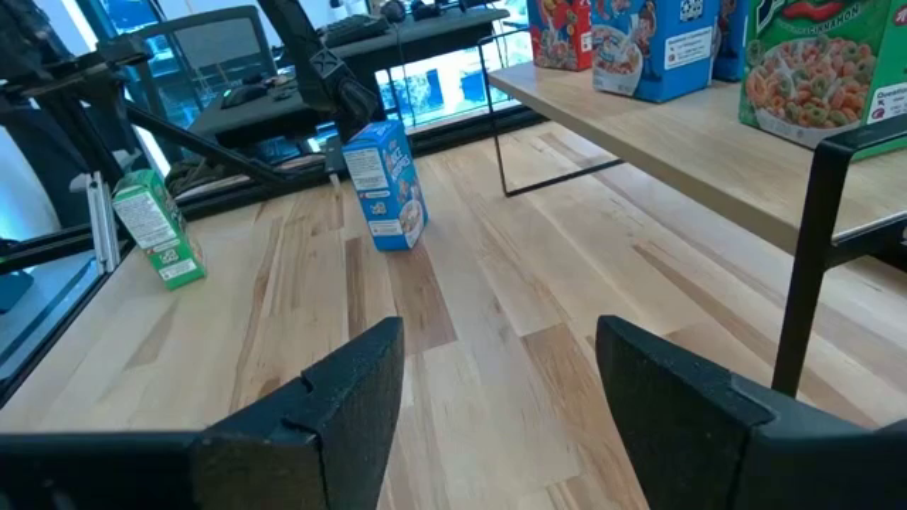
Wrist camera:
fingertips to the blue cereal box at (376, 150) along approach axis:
35.5 centimeters
